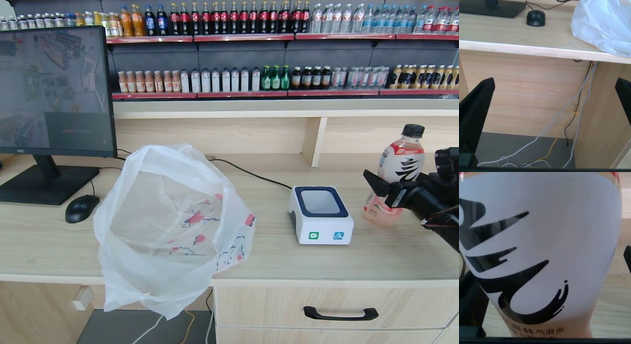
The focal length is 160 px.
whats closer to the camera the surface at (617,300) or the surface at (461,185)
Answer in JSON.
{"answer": "surface at (461,185)"}
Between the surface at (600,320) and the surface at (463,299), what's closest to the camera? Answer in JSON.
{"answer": "surface at (463,299)"}
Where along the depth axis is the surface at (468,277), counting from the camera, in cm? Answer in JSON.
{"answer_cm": 9.0}
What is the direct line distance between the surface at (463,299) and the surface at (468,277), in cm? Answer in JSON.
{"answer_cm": 1.7}
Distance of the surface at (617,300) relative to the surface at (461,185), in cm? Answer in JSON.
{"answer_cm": 20.9}
